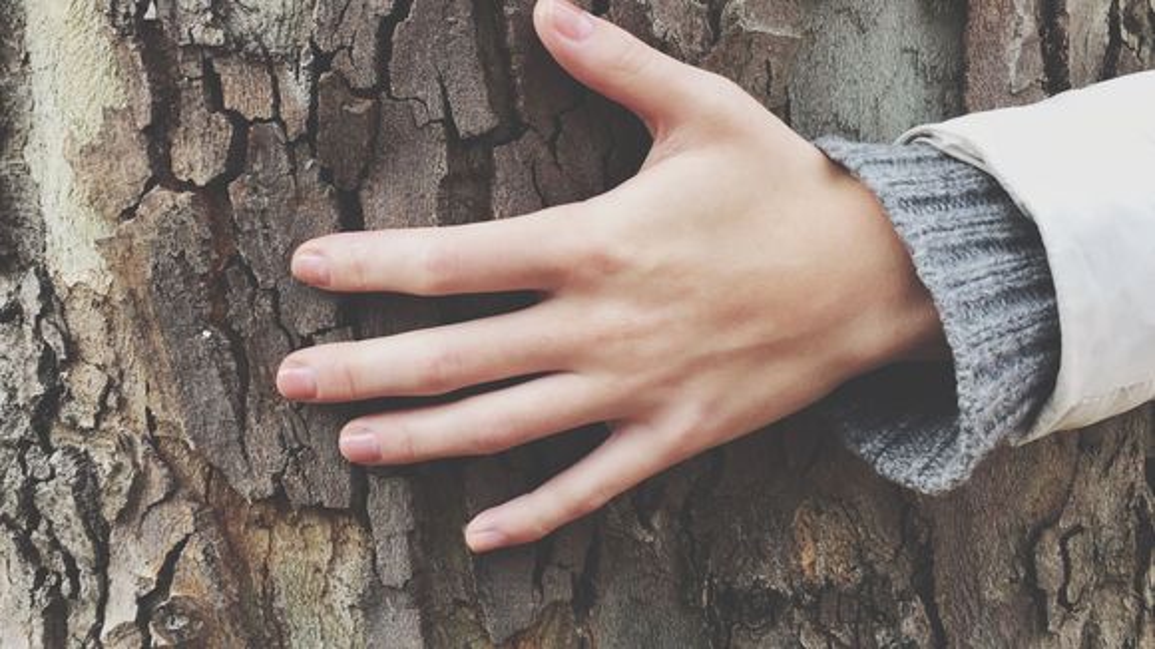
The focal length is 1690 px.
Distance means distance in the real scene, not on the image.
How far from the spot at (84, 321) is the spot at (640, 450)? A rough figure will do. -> roughly 17 cm
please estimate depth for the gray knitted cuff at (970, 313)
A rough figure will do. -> roughly 46 cm
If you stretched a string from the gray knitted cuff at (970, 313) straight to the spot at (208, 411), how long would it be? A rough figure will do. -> roughly 22 cm
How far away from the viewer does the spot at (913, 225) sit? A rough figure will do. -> roughly 47 cm
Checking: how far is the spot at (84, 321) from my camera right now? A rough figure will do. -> roughly 49 cm
